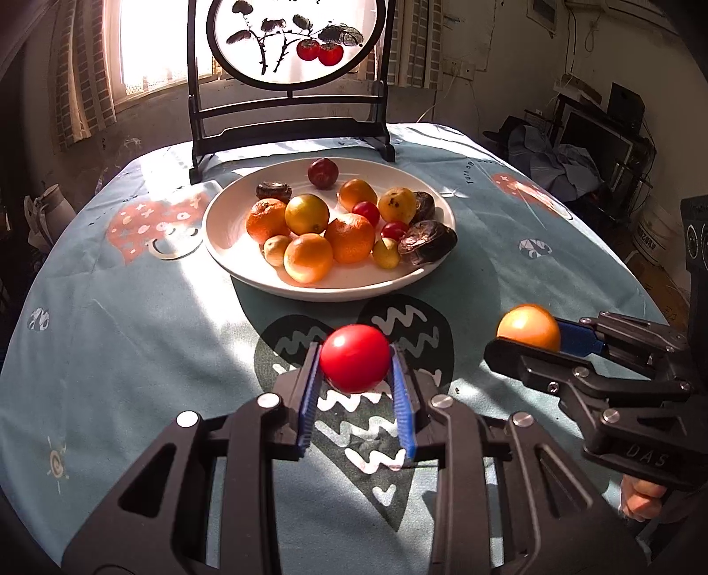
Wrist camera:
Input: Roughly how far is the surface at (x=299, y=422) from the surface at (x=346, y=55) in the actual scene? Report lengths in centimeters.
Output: Roughly 50.5 centimeters.
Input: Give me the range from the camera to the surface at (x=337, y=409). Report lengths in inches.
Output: Looks like 6.3 inches.
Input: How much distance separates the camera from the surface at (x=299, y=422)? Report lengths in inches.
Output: That's 2.9 inches.
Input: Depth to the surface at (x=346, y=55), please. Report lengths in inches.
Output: I'd say 13.6 inches.
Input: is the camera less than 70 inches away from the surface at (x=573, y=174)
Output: Yes
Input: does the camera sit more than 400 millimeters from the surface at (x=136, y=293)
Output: No
